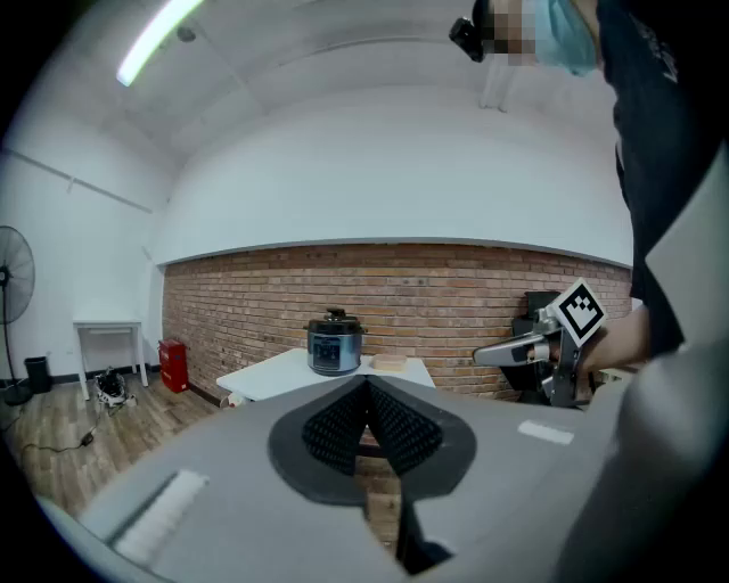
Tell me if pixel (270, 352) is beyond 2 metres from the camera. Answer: No.
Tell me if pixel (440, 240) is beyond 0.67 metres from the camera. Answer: Yes.
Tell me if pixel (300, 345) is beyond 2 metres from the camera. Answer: No.
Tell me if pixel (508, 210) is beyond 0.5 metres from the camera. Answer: Yes.
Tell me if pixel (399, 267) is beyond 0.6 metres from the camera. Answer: Yes.
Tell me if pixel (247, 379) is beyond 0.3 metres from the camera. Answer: Yes.
